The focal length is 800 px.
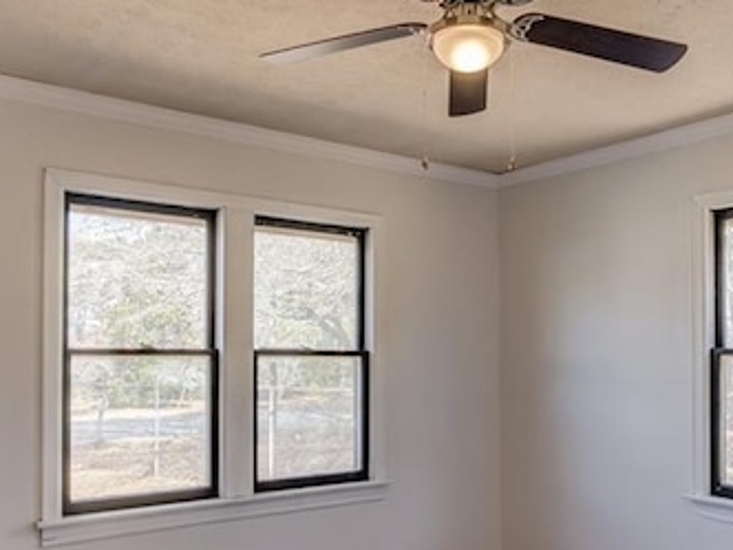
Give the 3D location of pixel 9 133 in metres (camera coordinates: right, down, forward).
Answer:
(-1.47, -0.58, 3.47)

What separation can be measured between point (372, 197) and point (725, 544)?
2.56m

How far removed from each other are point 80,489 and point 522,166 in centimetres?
301

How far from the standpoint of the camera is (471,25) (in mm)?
2198

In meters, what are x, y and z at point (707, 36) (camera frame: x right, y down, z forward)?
(1.22, -0.85, 2.87)

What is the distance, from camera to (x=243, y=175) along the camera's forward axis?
408 cm

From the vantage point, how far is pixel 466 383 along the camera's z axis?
15.9ft

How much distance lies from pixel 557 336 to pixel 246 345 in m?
1.83

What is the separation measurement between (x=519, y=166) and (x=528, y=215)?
296mm

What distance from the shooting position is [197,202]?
3903mm

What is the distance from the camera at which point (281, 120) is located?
3990 mm

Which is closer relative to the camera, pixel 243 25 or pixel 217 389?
pixel 243 25

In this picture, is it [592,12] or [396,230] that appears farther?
[396,230]

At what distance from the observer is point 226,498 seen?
3852 millimetres

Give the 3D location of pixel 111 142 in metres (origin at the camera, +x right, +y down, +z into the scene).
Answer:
(-1.13, -0.58, 3.71)

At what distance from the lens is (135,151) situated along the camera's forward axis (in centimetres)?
377

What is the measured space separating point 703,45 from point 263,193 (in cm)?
216

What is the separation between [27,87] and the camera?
350cm

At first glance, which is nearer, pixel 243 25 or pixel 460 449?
pixel 243 25

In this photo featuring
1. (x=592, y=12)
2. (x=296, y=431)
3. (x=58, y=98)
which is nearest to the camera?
(x=592, y=12)

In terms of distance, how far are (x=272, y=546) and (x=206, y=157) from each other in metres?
1.95

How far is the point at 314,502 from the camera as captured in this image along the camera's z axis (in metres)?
4.15

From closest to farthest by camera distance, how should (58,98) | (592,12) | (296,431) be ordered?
(592,12) < (58,98) < (296,431)
